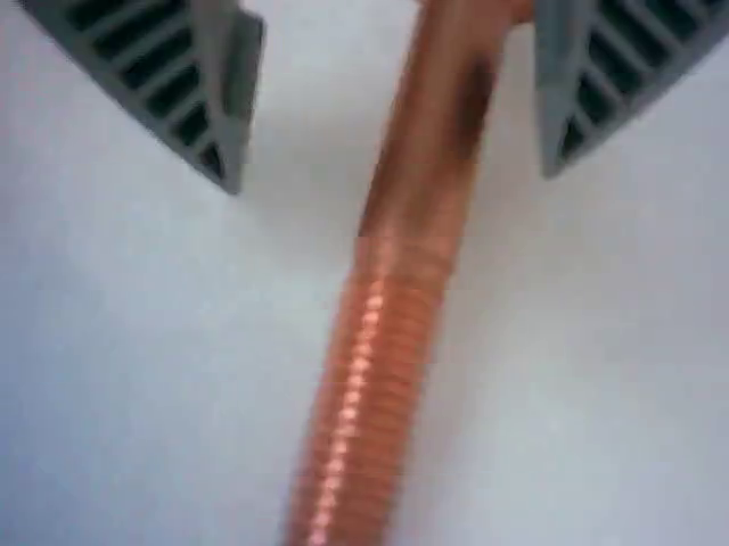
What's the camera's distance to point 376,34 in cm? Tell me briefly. About 10.5 centimeters from the camera.
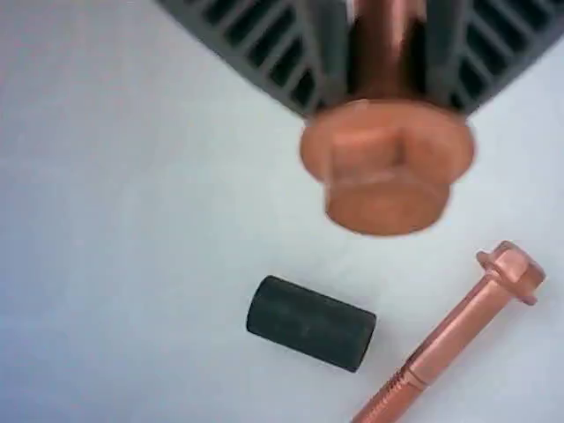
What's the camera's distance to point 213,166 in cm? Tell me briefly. About 24.0 centimeters from the camera.
